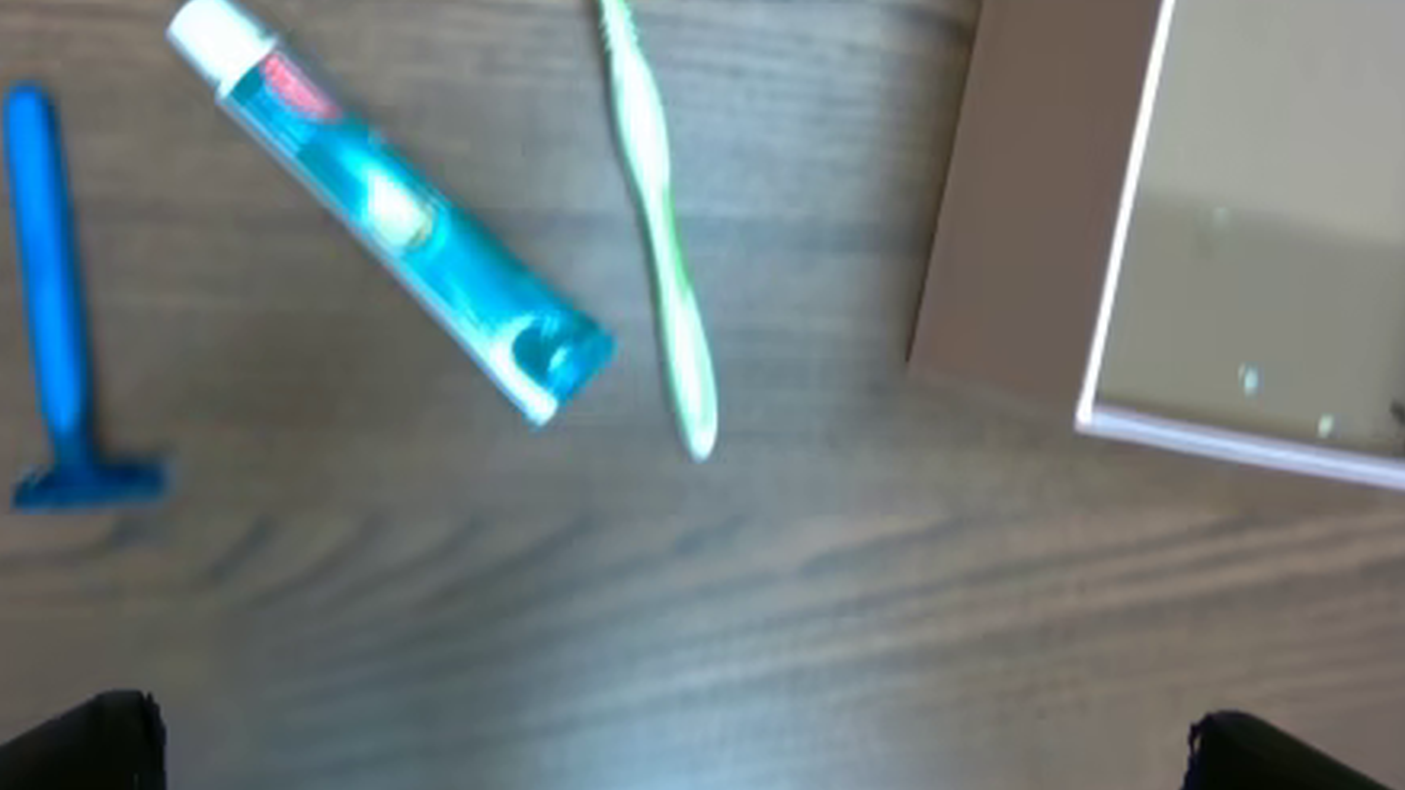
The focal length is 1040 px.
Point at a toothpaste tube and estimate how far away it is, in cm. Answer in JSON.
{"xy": [523, 331], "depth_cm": 29.8}
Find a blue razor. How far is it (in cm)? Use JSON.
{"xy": [81, 484], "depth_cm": 28.5}
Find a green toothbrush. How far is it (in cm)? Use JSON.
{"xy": [635, 119], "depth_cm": 29.7}
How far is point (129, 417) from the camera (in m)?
0.30
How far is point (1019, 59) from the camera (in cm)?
28.6
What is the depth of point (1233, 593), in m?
0.35
